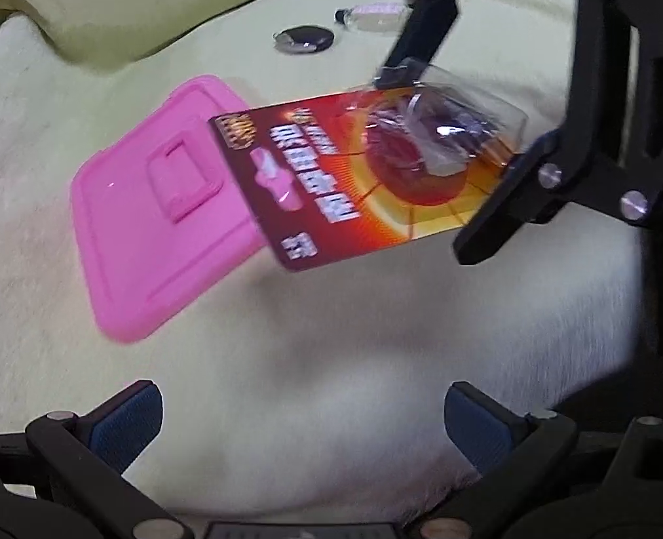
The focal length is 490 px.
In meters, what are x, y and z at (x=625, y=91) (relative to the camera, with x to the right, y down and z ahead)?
(0.077, -0.046, 0.104)

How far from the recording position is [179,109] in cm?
41.7

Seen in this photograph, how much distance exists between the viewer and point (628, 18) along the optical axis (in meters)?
0.093

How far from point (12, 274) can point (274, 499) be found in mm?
237

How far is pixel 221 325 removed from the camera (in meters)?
0.285

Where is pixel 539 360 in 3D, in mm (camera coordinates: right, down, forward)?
(113, 49, 244)

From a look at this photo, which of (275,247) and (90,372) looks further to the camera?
(90,372)

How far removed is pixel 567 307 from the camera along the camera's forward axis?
0.790 ft

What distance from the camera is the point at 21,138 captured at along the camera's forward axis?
0.398 metres

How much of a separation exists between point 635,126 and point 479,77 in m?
0.263

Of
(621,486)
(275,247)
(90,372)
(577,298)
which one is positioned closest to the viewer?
(621,486)

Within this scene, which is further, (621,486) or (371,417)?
(371,417)

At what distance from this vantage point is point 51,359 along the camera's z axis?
0.284 meters

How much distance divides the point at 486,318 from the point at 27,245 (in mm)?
330

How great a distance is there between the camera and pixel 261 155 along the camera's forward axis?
15.5cm

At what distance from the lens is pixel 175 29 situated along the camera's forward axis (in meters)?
0.577

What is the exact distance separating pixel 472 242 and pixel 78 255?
0.322 metres

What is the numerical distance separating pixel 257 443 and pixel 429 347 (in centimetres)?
10.5

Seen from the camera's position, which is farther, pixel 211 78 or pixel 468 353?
pixel 211 78

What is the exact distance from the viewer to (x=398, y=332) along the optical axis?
0.252 metres

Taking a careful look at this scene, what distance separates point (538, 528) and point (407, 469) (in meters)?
0.225

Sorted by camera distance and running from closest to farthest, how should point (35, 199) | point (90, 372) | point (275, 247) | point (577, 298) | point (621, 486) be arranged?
point (621, 486) < point (275, 247) < point (577, 298) < point (90, 372) < point (35, 199)

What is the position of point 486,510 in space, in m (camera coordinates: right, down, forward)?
(0.024, 0.036, 0.064)
